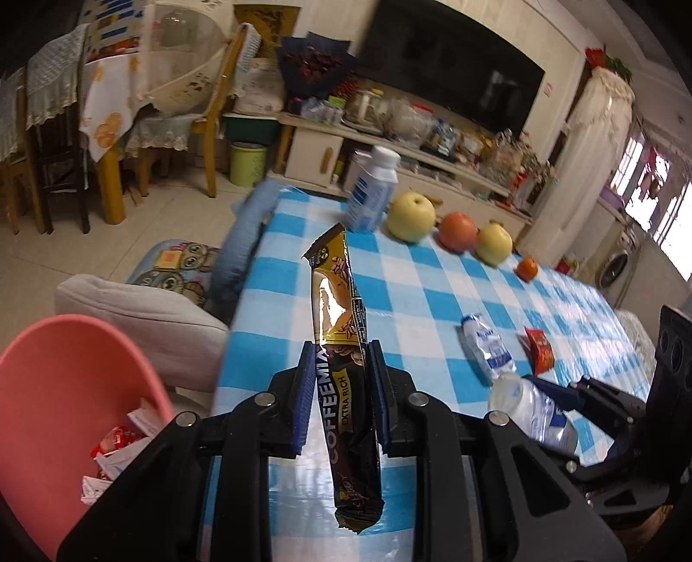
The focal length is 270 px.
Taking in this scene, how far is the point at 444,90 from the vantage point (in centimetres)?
120.5

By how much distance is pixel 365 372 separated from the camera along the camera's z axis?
0.109 metres

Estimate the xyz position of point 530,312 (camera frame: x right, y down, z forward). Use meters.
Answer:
(0.342, 0.055, 0.393)

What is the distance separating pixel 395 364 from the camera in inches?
9.68

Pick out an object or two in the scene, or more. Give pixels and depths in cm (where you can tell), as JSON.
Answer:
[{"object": "pink trash bin", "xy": [65, 415]}, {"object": "grey cushion", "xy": [143, 320], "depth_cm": 19.6}]

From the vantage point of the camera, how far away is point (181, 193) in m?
1.183

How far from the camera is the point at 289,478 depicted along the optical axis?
0.145 metres

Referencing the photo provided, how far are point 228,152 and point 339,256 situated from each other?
5.082 feet

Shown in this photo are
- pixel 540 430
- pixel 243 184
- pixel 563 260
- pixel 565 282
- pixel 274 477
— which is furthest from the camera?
pixel 563 260

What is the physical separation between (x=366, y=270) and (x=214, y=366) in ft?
0.716

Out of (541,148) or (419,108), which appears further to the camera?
(541,148)

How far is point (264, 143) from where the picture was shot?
4.080 feet

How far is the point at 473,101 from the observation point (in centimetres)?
123.4

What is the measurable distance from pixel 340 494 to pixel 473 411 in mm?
203

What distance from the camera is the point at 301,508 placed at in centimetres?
12.9

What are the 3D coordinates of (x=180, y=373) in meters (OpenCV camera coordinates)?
(-0.169, 0.096, 0.229)

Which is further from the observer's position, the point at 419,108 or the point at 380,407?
the point at 419,108

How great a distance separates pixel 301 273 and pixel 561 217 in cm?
201.1
